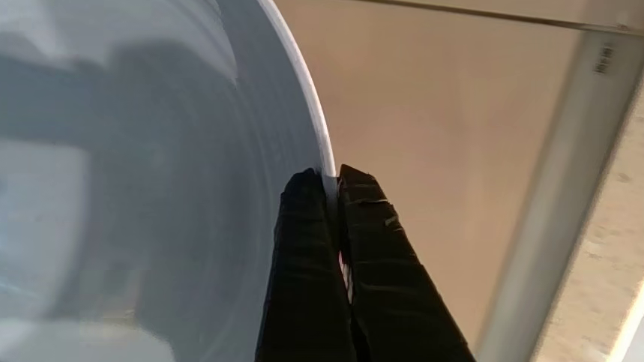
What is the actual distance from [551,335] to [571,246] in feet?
0.185

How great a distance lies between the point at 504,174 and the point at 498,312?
88 millimetres

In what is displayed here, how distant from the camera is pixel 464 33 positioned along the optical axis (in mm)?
288

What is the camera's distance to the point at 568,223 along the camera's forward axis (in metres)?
0.279

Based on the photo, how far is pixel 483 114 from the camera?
291 millimetres

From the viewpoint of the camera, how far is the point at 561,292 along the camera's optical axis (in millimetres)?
286

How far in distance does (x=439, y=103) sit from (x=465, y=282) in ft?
0.377

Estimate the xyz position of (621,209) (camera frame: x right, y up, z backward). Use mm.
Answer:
(156, -15, -264)

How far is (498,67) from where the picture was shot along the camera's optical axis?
0.925 feet

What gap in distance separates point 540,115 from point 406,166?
0.084 metres

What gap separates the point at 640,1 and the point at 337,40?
16.6 cm

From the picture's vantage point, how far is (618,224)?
26.6 centimetres

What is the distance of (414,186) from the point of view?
0.322 m

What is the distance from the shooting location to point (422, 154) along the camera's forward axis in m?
0.316

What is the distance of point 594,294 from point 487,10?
16.8cm

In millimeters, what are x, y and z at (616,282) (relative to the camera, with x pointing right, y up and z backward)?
(160, -55, -271)

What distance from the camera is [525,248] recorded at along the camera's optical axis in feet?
0.961

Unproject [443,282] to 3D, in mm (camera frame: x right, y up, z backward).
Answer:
(79, -67, -324)
